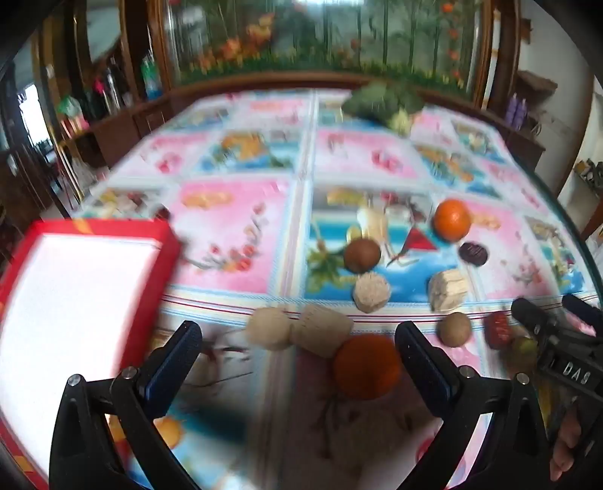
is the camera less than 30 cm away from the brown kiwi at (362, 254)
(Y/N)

Y

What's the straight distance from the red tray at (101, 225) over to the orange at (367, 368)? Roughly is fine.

Around 23 cm.

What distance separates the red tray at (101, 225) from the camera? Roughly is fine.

The camera is 15 cm from the red tray at (101, 225).

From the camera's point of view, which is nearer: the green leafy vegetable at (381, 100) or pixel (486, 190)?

Pixel (486, 190) is closest.

